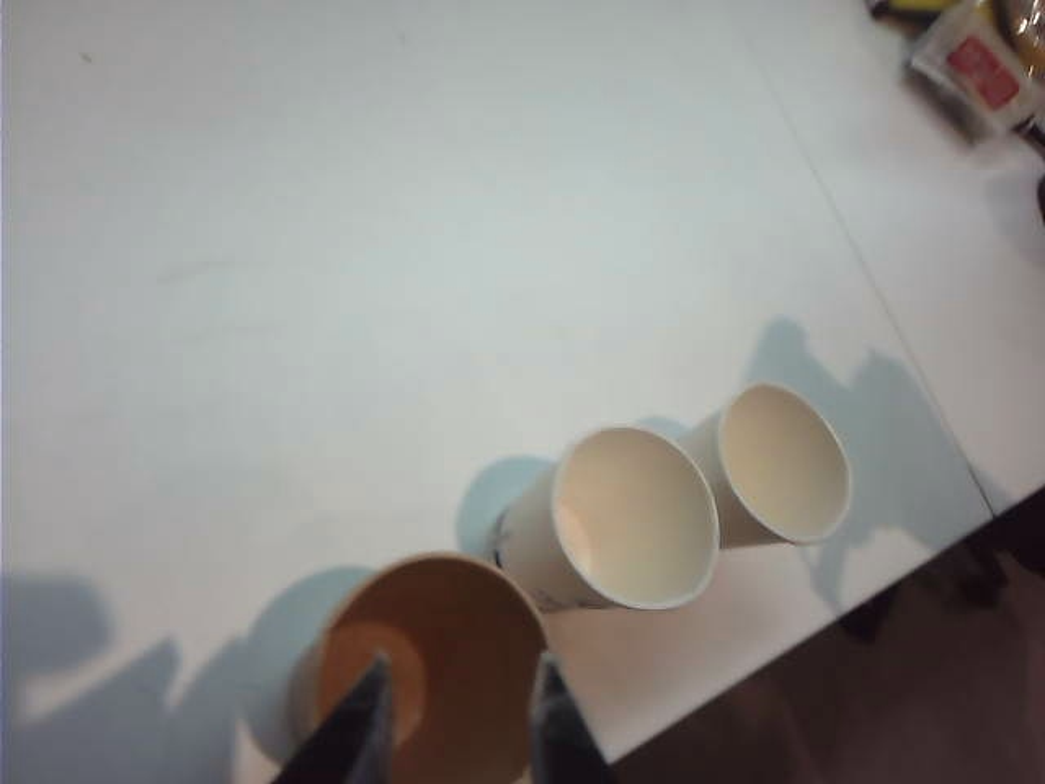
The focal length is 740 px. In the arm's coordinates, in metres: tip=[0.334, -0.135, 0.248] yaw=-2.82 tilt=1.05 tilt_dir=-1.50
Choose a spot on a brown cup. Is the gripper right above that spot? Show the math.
Brown cup: pixel (433, 662)
Going straight down, the gripper lands at: (269, 751)
Error right in the image ~ 0.055 m
Error up in the image ~ 0.033 m
Image right, in the arm's axes = (cos(yaw), sin(yaw)) = (cos(-2.82), sin(-2.82)) = (-0.949, -0.316)
Image up, in the arm's axes = (-sin(yaw), cos(yaw)) = (0.316, -0.949)
Move = error right * image right + error up * image up = 0.055 * (-0.949, -0.316) + 0.033 * (0.316, -0.949) = (-0.042, -0.049) m
Goal = tip + move = (0.334, -0.135) + (-0.042, -0.049) = (0.292, -0.184) m
Distance to move = sqrt((-0.042)**2 + (-0.049)**2) = 0.065 m
Lined up (within 0.02 m)? 0.065 >= 0.02, so no
